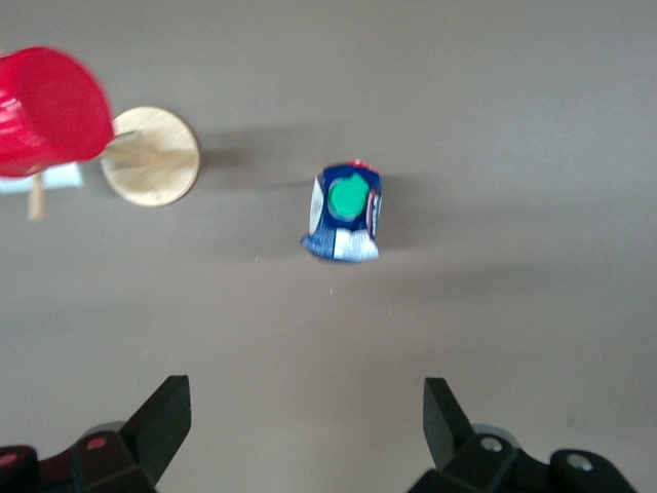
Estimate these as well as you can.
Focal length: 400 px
Would the camera flash's light be weaker by the time it reached the wooden mug tree @ (153, 155) than at the red ribbed cup @ (47, 108)? -> yes
Sorting the image centre and the red ribbed cup @ (47, 108) by x descending, which comes first, the centre or the object? -> the centre
